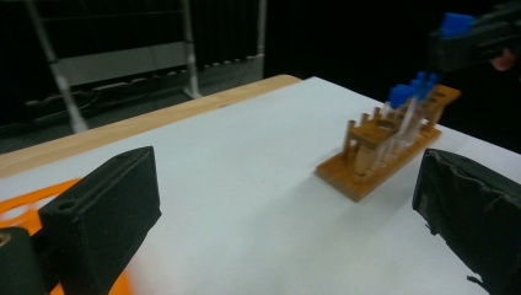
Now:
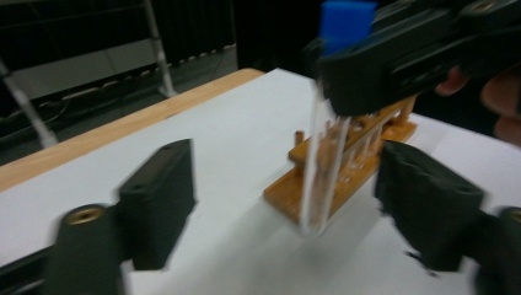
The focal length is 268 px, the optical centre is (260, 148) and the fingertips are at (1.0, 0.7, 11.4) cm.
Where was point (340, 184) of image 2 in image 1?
[379, 168]
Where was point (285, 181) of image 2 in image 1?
[335, 160]
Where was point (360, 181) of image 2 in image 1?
[394, 168]
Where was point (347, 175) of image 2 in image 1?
[384, 162]
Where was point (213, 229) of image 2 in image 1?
[275, 191]
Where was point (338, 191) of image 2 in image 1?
[378, 172]
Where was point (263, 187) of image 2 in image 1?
[314, 165]
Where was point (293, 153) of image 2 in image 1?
[353, 132]
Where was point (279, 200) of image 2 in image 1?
[329, 175]
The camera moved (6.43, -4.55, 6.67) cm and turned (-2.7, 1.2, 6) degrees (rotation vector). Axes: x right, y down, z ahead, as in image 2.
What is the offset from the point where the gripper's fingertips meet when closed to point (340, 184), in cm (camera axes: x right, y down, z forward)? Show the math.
Same point in image 1: (379, 168)
Lens distortion: small
Corrected for the turn = (379, 168) rotated by (2.7, -1.2, -6) degrees = (373, 143)
Shift in y = 143 - 184 = -41 px
Pixels from centre = 143 - 148 = -5 px
Depth = (focal length * move down - pixels from centre * move ahead) / shift = (268 * (-4.55) - (-5) * 6.67) / (-41) = (-1219.4 - (-33.35)) / (-41) = -1186.05 / (-41) = 28.9 cm
Right of the camera = (x - centre x) * depth / focal length = (340 - 260) * 28.9 / 268 = 8.6 cm
Down from the camera = (y - centre y) * depth / focal length = (184 - 148) * 28.9 / 268 = 3.9 cm
Offset = (right, down, depth) - fingertips = (8.6, 3.9, 28.9) - (1.0, 0.7, 11.4) = (7.6, 3.2, 17.5) cm
Is that point where the fingertips would close? no
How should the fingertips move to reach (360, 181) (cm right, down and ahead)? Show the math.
Same point in image 1: (394, 168)
Lens distortion: small
Corrected for the turn = (394, 168) rotated by (2.7, -1.2, -6) degrees = (388, 142)
Shift in y = 142 - 181 = -39 px
Pixels from centre = 142 - 148 = -6 px
Depth = (focal length * move down - pixels from centre * move ahead) / shift = (268 * (-4.55) - (-6) * 6.67) / (-39) = (-1219.4 - (-40.02)) / (-39) = -1179.38 / (-39) = 30.2 cm
Right of the camera = (x - centre x) * depth / focal length = (360 - 260) * 30.2 / 268 = 11.3 cm
Down from the camera = (y - centre y) * depth / focal length = (181 - 148) * 30.2 / 268 = 3.7 cm
Offset = (right, down, depth) - fingertips = (11.3, 3.7, 30.2) - (1.0, 0.7, 11.4) = (10.3, 3.0, 18.8) cm
Is that point where the fingertips would close? no
